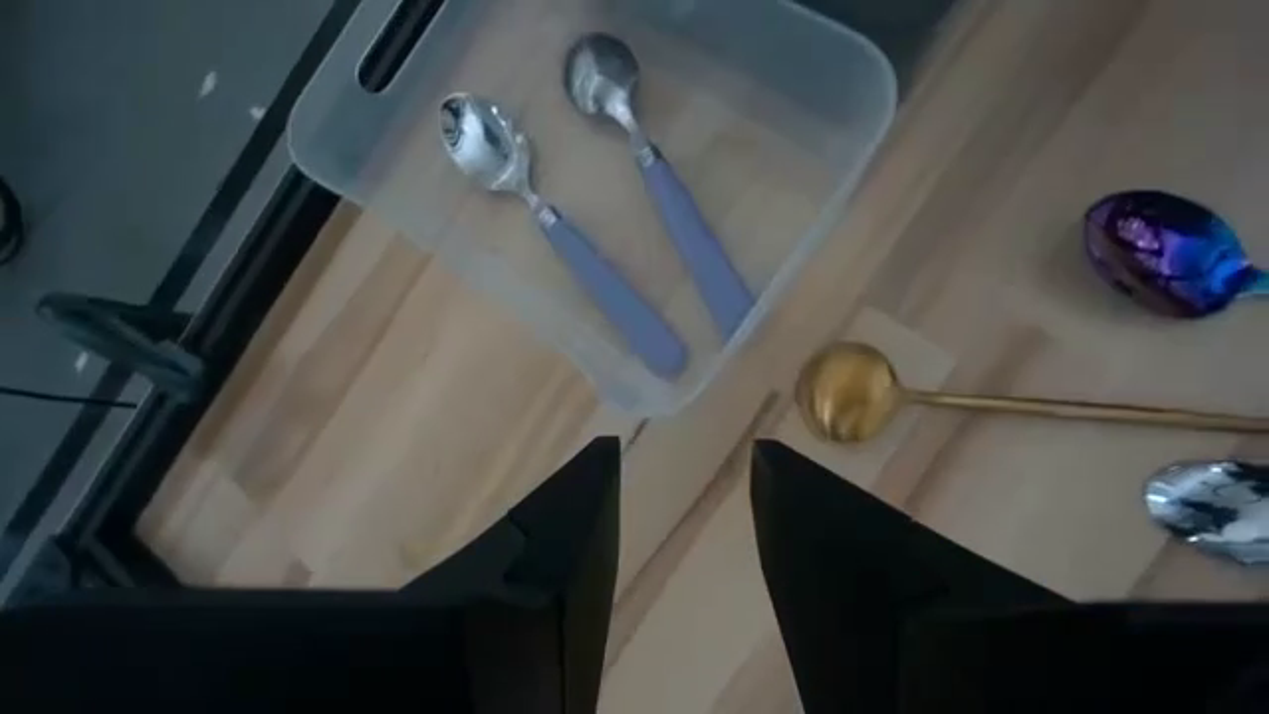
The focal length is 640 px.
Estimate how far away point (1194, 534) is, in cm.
22.6
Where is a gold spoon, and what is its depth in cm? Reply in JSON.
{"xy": [853, 393], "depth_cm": 25.8}
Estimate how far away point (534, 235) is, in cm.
30.5
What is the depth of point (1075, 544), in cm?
23.7
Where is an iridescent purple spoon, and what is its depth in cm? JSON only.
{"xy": [1160, 244], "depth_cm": 21.8}
